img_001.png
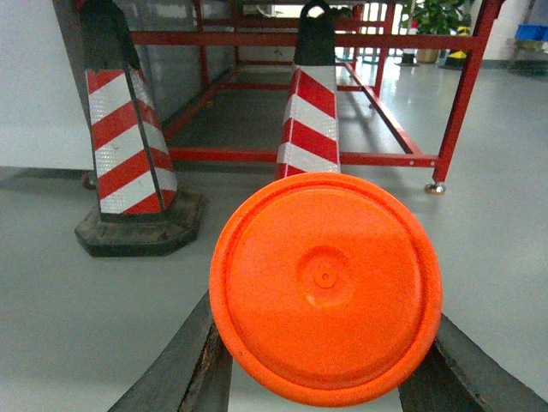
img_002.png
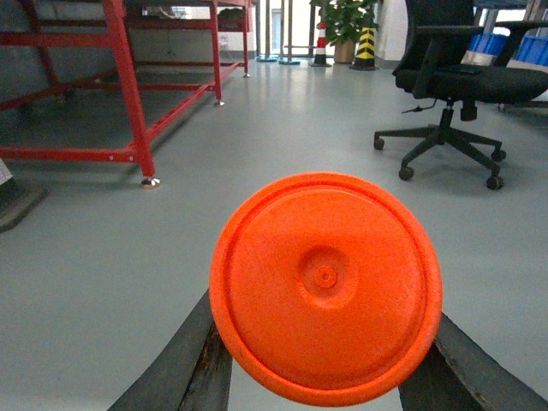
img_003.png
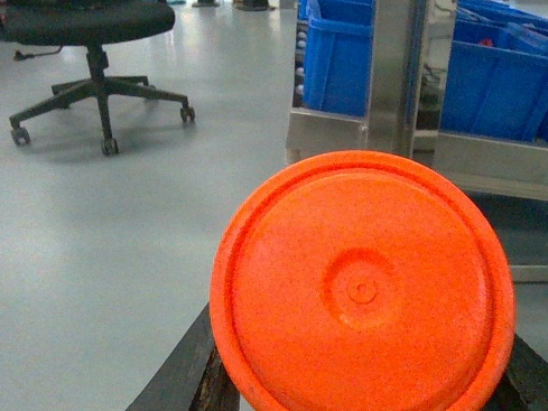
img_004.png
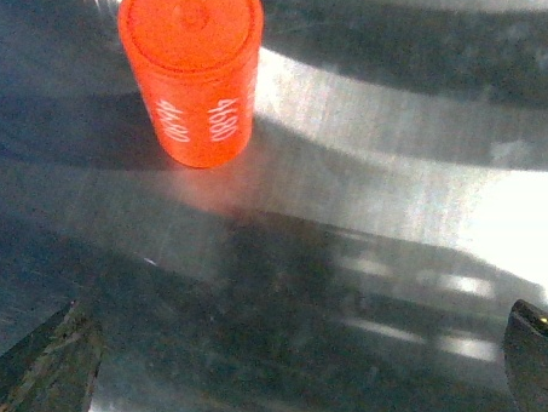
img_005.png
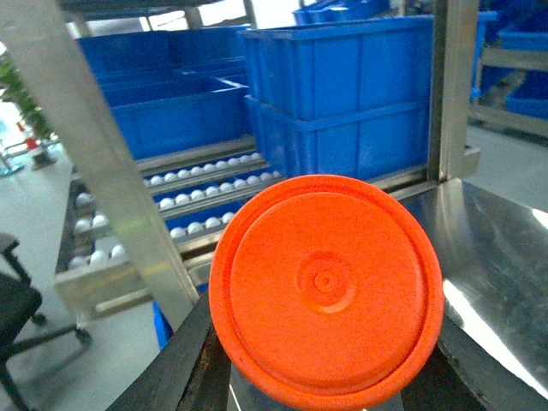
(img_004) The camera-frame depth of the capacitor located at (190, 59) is 161 millimeters.
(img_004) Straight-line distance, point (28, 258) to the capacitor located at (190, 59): 126 millimeters.
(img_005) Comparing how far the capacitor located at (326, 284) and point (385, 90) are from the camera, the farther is point (385, 90).
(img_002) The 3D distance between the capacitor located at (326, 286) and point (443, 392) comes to 31 millimeters.
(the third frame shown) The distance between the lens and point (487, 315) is 64 millimeters.
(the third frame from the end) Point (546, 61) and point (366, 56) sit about 312 millimeters from each other.
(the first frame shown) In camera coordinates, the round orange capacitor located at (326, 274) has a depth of 69 millimeters.
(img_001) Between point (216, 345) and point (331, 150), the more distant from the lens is point (331, 150).
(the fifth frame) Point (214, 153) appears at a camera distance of 1004 millimeters.
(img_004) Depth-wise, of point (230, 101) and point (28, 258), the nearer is point (230, 101).
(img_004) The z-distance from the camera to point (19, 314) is 214 millimeters.
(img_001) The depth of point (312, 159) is 993 millimeters.
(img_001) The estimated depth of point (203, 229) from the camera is 1152 millimeters.
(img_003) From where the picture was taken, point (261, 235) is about 71 millimeters away.
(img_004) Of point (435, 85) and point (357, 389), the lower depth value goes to point (357, 389).
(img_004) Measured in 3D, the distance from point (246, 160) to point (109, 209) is 69 millimeters.
